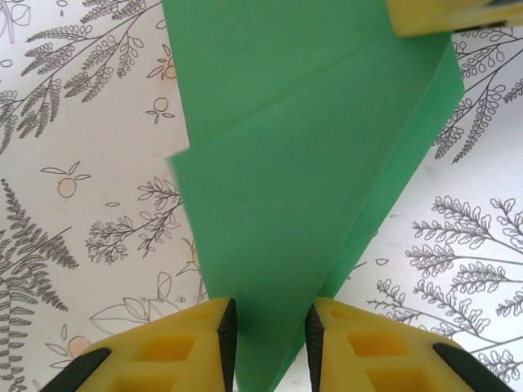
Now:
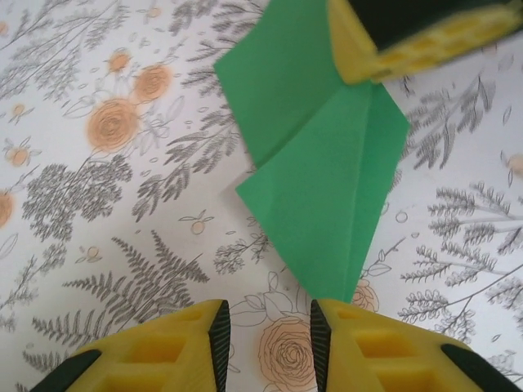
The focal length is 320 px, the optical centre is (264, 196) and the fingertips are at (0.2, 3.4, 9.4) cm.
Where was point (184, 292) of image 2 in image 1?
[43, 276]
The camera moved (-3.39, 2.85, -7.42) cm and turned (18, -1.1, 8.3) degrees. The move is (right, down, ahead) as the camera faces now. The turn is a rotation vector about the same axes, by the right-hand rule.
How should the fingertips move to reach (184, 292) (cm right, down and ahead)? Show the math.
Match in image 1: (43, 276)
Lens distortion: small
Corrected for the turn = (43, 276) rotated by (-18, 1.1, -8.3) degrees = (41, 432)
Parallax in x = 41 - 184 = -143 px
Pixels from centre = 41 - 264 = -223 px
Depth = (focal length * move right - pixels from centre * move ahead) / parallax = (320 * (-3.39) - (-223) * (-7.42)) / (-143) = (-1084.8 - 1654.66) / (-143) = -2739.46 / (-143) = 19.2 cm
Right of the camera = (x - centre x) * depth / focal length = (184 - 264) * 19.2 / 320 = -4.8 cm
Down from the camera = (y - centre y) * depth / focal length = (292 - 196) * 19.2 / 320 = 5.8 cm
From the fingertips = (right, down, depth) - fingertips = (-4.8, 5.8, 19.2) - (0.2, 3.4, 9.4) = (-5.0, 2.4, 9.8) cm
If I closed now, would that point be between the fingertips? no
